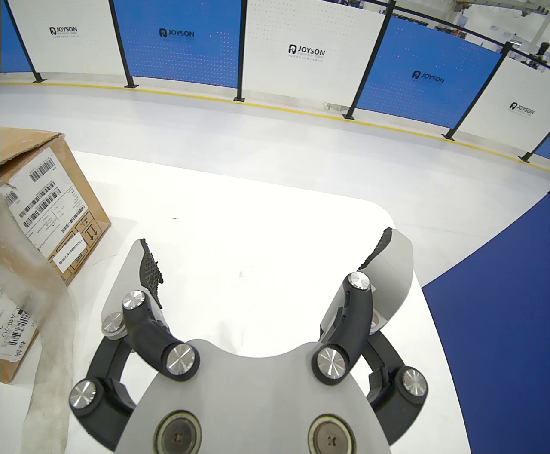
measured depth of the box at (25, 163) = 0.7 feet
the spot at pixel (311, 133) depth value = 7.1 feet
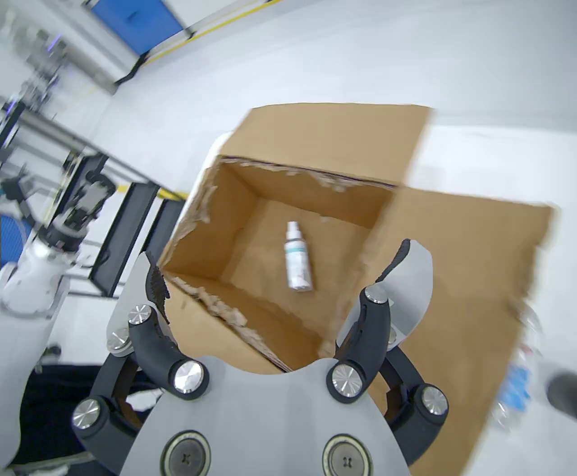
measured depth of the spot at pixel (385, 9) = 4.5 feet
the small white spray bottle at (296, 263) depth value = 1.2 feet
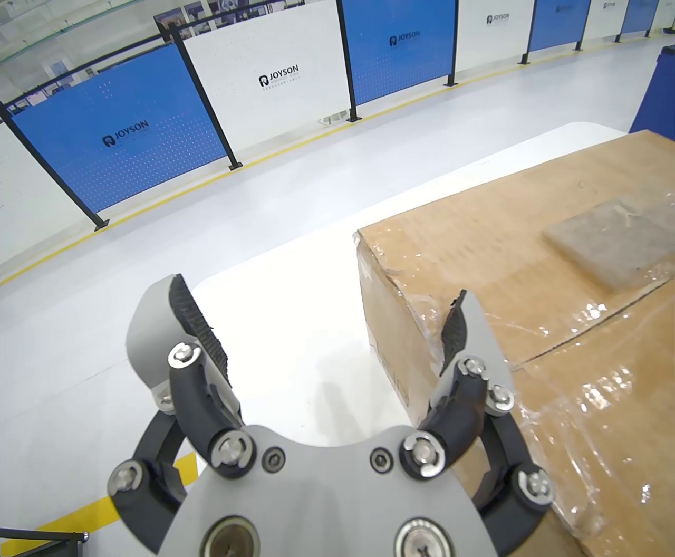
measured depth of the fence panels at (132, 132) = 6.7 feet
the spot at pixel (299, 11) depth value = 6.8 feet
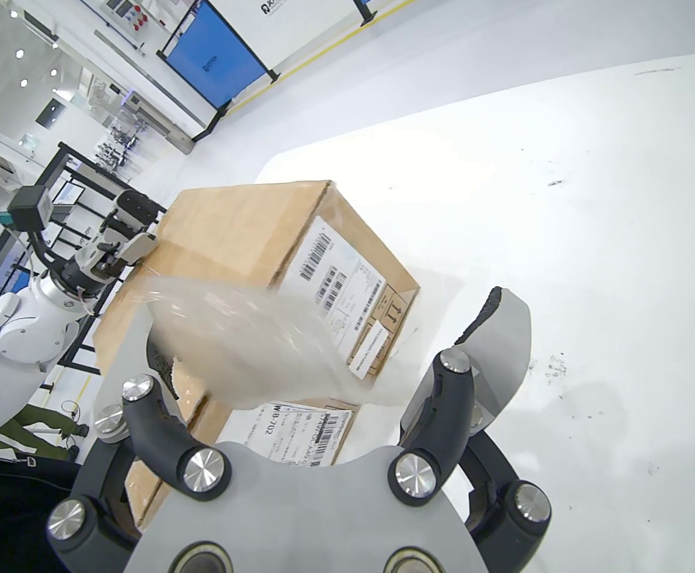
measured depth of the white shipping label at (340, 273) = 0.7 feet
the spot at pixel (218, 4) depth value = 8.2 feet
